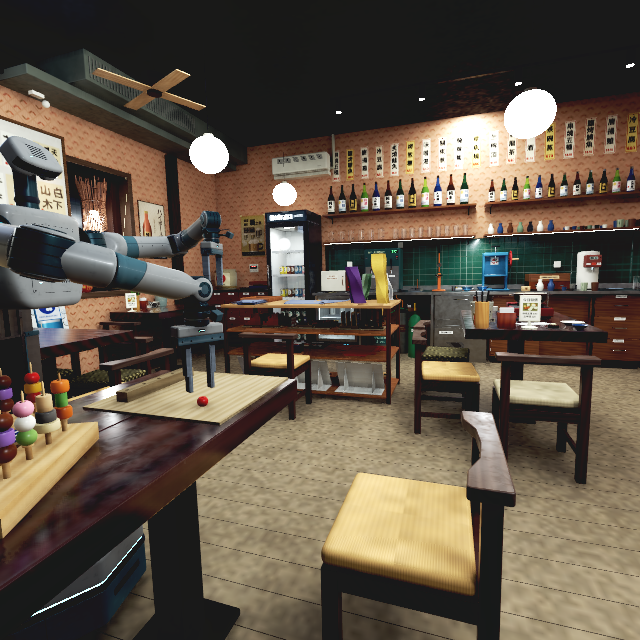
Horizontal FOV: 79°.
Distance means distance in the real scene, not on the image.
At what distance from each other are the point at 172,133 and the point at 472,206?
3.75 meters

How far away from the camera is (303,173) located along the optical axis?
550.2cm

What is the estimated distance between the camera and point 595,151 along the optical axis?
4.50m

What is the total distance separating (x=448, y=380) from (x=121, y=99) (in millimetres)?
3869

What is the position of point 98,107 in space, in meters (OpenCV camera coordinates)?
(-2.092, -2.007, 3.651)

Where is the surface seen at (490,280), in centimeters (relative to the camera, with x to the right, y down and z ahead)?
(221.4, -51.3, 501.8)

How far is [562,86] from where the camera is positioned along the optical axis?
13.638 ft

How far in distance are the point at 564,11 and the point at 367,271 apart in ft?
10.02

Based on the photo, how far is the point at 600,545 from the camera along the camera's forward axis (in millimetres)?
1551

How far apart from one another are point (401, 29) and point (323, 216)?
8.269 feet

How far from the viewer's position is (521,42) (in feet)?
10.94

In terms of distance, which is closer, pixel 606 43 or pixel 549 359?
pixel 549 359

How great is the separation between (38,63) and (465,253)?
16.100 ft

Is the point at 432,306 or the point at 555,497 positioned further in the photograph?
the point at 432,306

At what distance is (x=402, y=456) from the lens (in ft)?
7.68

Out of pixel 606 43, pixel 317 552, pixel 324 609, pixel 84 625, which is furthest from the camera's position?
pixel 606 43

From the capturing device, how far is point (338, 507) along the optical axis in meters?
1.84

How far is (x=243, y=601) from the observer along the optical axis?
1325 millimetres

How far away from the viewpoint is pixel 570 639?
3.811 ft

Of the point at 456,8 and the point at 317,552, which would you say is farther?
the point at 456,8

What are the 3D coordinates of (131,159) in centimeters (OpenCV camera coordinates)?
(-220.6, -187.8, 452.2)

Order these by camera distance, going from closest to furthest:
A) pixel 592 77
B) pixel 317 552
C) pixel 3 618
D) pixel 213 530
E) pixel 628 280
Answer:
1. pixel 3 618
2. pixel 317 552
3. pixel 213 530
4. pixel 592 77
5. pixel 628 280

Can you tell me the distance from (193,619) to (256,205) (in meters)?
5.50
